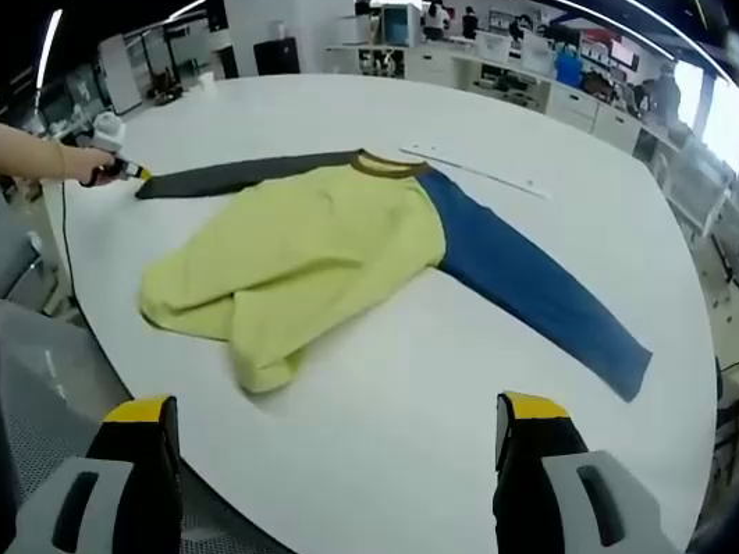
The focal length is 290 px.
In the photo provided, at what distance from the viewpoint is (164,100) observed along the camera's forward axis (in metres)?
1.093

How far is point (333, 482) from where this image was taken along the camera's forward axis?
0.190 meters

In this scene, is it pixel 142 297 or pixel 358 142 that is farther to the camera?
pixel 358 142

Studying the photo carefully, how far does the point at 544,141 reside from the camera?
0.598m

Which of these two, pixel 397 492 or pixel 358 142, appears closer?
pixel 397 492

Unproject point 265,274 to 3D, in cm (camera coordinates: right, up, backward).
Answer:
(-11.9, 0.2, -32.2)

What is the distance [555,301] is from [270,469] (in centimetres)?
33.9

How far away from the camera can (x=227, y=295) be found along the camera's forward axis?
305 millimetres

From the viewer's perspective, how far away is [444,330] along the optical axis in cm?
28.1

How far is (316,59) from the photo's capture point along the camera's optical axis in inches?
90.65

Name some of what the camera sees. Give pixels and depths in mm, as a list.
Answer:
- large white table [454, 408]: 230 mm
- colour-blocked sweatshirt [315, 263]: 328 mm

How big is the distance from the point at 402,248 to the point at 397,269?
32 mm

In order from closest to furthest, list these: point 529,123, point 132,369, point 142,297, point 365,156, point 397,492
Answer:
point 397,492, point 132,369, point 142,297, point 365,156, point 529,123

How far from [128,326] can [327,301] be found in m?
0.259

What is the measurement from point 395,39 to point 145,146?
2.125m

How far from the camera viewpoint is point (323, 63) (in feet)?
7.860

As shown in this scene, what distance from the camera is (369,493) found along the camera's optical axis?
0.184 metres

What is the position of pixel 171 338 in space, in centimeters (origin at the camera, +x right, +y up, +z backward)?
(-21.6, -7.1, -26.8)
